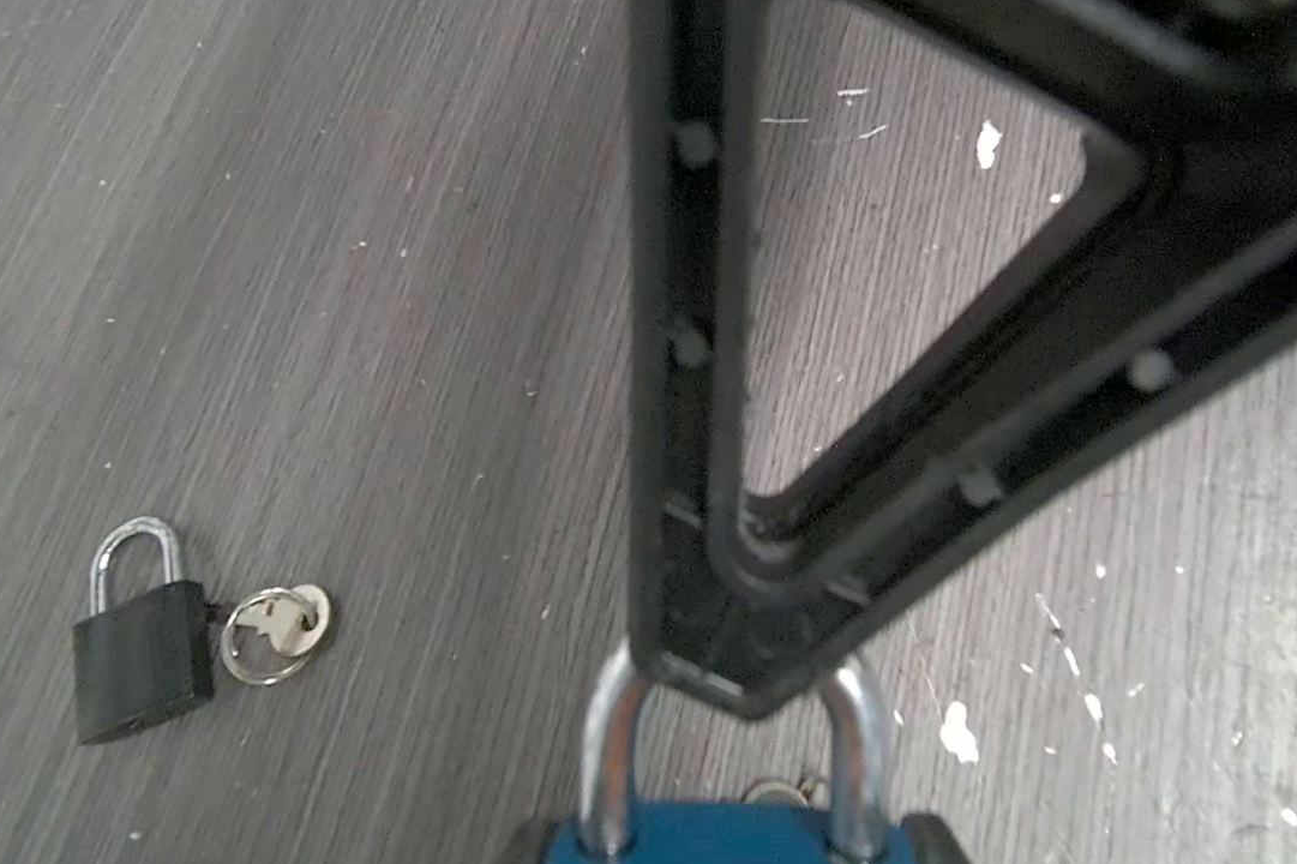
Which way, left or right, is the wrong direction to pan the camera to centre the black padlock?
right

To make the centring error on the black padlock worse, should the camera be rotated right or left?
right

